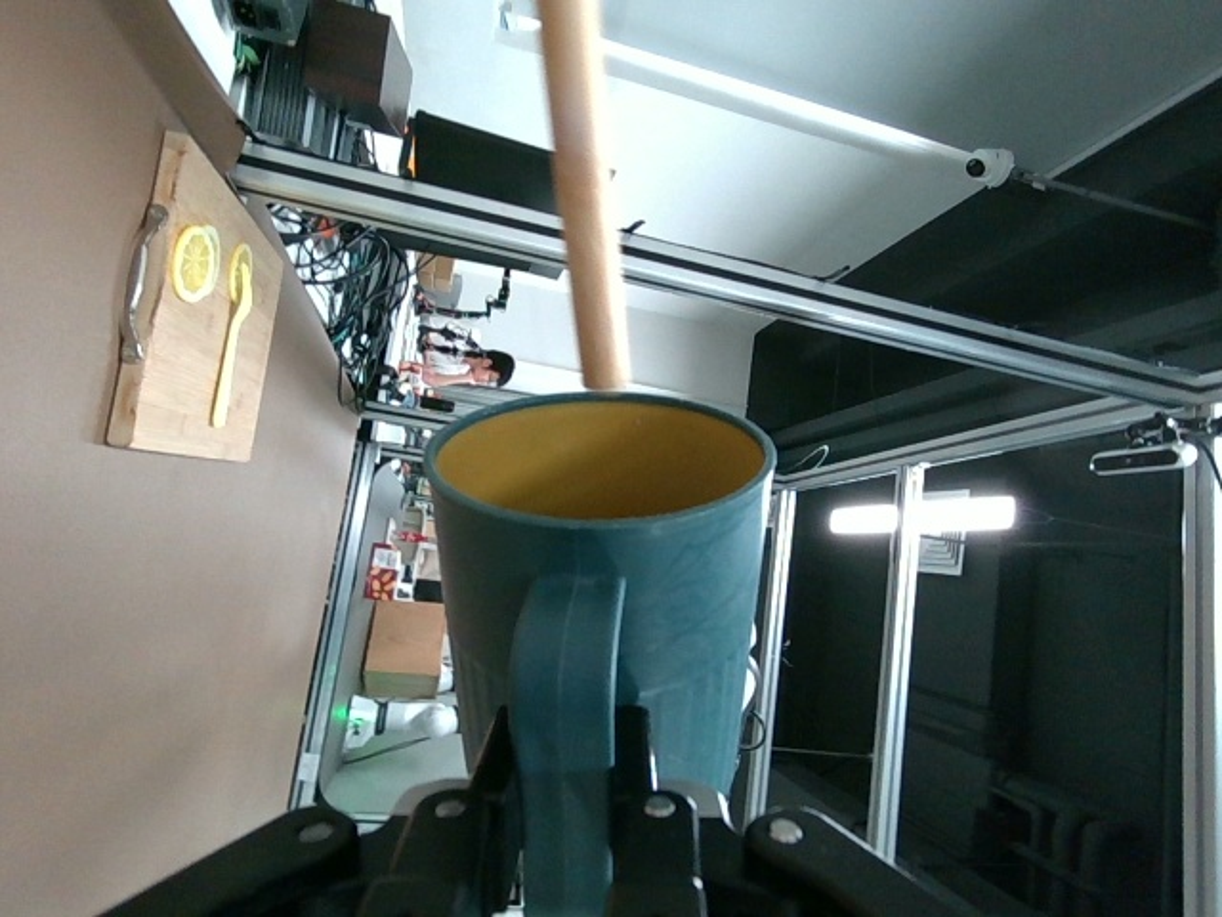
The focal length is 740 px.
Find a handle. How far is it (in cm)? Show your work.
Location: (562, 33)
Endpoints: (557, 196), (607, 192)
Size in the image = sqrt((607 - 557)^2 + (196 - 192)^2) = 50 px
True size ≈ 1.2 cm
Distance = focal length * true size / size in the image = 740 * 1.2 / 50 = 17.8 cm
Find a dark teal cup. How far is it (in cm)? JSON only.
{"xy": [545, 568], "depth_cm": 13.6}
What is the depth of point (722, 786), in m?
0.172
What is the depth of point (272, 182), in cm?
67.0
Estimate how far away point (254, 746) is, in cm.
124.9
